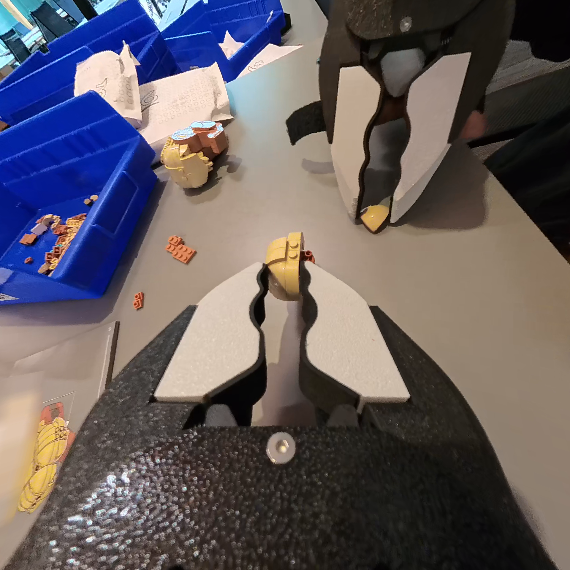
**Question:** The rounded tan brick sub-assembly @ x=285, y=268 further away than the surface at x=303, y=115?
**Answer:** nope

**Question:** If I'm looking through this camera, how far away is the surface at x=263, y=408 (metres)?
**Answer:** 0.152 meters

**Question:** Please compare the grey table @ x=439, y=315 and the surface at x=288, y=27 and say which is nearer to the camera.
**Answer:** the grey table @ x=439, y=315

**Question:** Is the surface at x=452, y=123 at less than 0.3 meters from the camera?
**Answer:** yep

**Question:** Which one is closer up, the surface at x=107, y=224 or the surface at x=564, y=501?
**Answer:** the surface at x=564, y=501

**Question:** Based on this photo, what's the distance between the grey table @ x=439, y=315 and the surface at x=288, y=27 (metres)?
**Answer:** 0.860 meters

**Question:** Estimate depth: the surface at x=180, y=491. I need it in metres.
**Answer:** 0.043 meters

